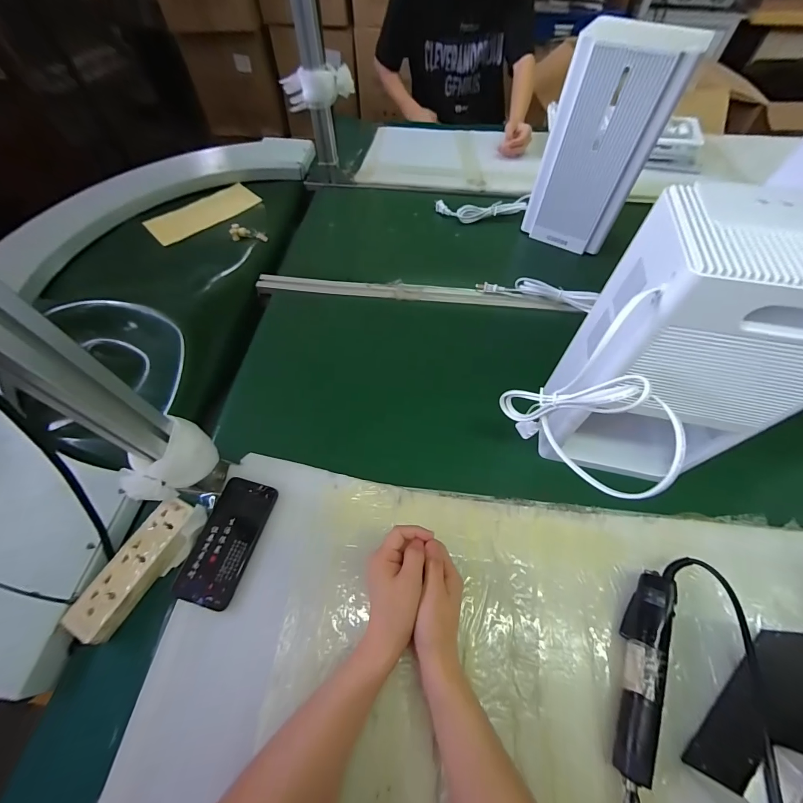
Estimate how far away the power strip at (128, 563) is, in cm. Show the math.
Opposite edges: (192, 507), (76, 640)
Physical size parallel to the image plane ≈ 22.5 cm
Size in the image = √((192 − 76)² + (640 − 507)²) = 176 px
Focal length ≈ 350 px
Depth = focal length × physical size / size in the image = 350 × 22.5 / 176 = 44.7 cm
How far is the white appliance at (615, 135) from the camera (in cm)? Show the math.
Opposite edges: (652, 22), (534, 240)
Physical size parallel to the image plane ≈ 49.8 cm
Size in the image = √((652 − 534)² + (240 − 22)²) = 248 px
Depth = focal length × physical size / size in the image = 350 × 49.8 / 248 = 70.3 cm
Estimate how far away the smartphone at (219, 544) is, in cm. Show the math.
Opposite edges: (253, 481), (197, 605)
Physical size parallel to the image plane ≈ 18.2 cm
Size in the image = √((253 − 197)² + (605 − 481)²) = 136 px
Depth = focal length × physical size / size in the image = 350 × 18.2 / 136 = 46.8 cm
